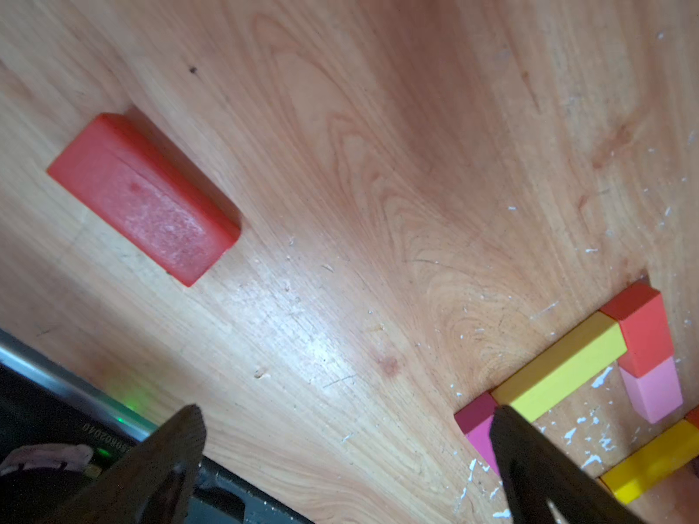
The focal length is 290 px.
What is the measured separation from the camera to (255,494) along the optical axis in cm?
19.5

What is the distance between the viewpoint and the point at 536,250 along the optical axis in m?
0.17

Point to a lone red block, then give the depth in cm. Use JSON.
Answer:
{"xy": [143, 200], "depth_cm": 10.9}

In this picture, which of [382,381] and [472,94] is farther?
[382,381]

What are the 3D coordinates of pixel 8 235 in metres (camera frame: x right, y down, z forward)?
(-0.136, -0.010, 0.115)

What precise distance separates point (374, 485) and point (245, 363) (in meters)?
0.14

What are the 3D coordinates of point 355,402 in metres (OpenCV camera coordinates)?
(0.004, 0.081, 0.183)

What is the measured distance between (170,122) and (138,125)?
1.2 cm

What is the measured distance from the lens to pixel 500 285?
0.571ft

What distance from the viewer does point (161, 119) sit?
0.367 ft

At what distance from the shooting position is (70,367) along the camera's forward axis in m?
0.14

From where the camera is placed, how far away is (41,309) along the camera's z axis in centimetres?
12.7

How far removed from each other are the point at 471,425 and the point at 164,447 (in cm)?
18.3

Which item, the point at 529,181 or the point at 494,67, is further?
the point at 529,181

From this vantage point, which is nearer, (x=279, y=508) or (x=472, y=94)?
(x=472, y=94)

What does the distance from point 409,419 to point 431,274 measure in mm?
99

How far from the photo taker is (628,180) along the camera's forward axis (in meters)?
0.17

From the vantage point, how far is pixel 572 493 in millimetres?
64
